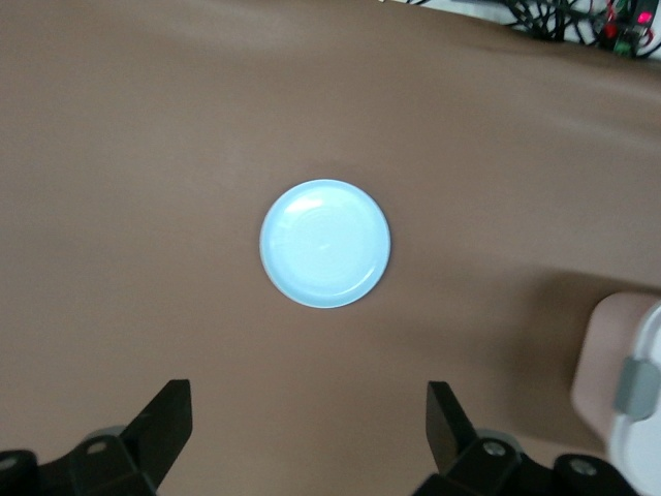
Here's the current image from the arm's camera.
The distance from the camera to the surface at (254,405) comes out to 24 inches.
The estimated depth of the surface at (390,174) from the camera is 23 inches.
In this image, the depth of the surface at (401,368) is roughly 24 inches.
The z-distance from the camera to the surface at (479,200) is 23 inches.
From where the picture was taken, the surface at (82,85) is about 24 inches away.
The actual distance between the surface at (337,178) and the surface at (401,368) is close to 12 inches.
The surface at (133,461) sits 4 inches from the camera.
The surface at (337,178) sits 23 inches from the camera.
